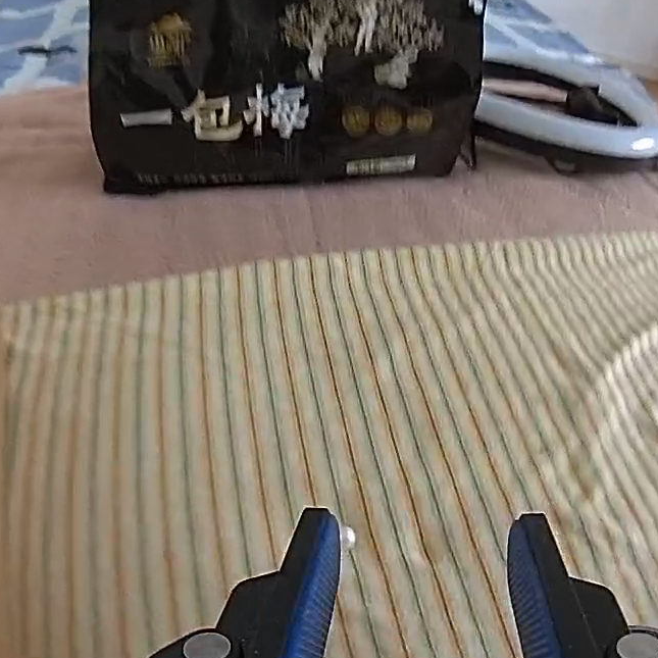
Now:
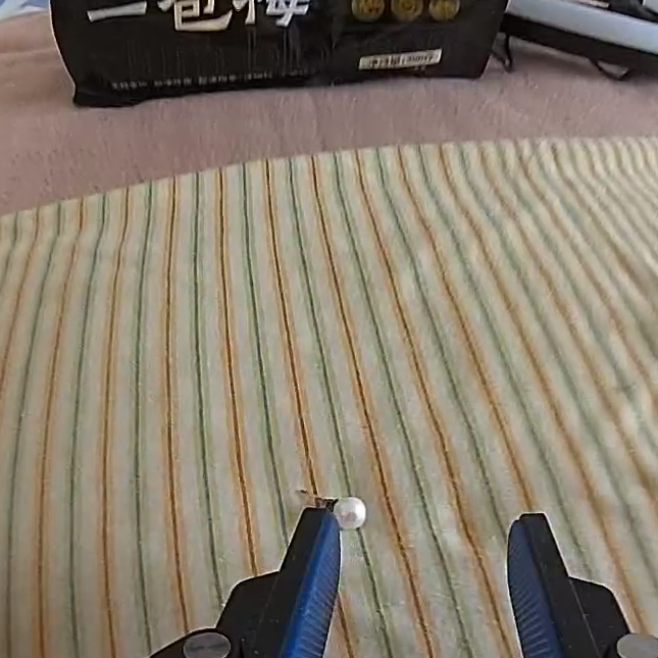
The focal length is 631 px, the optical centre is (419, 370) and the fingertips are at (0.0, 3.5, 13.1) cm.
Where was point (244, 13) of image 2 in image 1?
[252, 125]
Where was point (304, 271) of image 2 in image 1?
[306, 356]
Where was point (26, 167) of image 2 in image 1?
[68, 249]
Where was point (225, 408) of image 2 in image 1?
[251, 462]
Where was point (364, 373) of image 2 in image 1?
[353, 437]
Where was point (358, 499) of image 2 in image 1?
[350, 528]
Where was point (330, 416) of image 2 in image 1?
[328, 469]
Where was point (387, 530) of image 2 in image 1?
[369, 551]
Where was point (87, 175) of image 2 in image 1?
[124, 261]
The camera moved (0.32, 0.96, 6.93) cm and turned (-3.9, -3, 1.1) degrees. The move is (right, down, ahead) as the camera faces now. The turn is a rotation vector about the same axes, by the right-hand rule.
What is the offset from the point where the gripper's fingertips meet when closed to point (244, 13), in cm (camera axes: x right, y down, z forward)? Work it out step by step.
In image 1: (252, 125)
Lens distortion: too large to triangulate
Depth by eye ≈ 26.3 cm
Right of the camera ≈ -8.5 cm
Down from the camera ≈ -17.3 cm
Offset = (right, down, depth) − fingertips = (-8.5, -17.3, 26.3) − (0.0, 3.5, 13.1) = (-8.5, -20.8, 13.2) cm
Between the fingers? no
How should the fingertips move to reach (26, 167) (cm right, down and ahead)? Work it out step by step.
In image 1: (68, 249)
Lens distortion: too large to triangulate
Depth by eye ≈ 23.4 cm
Right of the camera ≈ -17.8 cm
Down from the camera ≈ -9.1 cm
Offset = (right, down, depth) − fingertips = (-17.8, -9.1, 23.4) − (0.0, 3.5, 13.1) = (-17.8, -12.6, 10.3) cm
Between the fingers? no
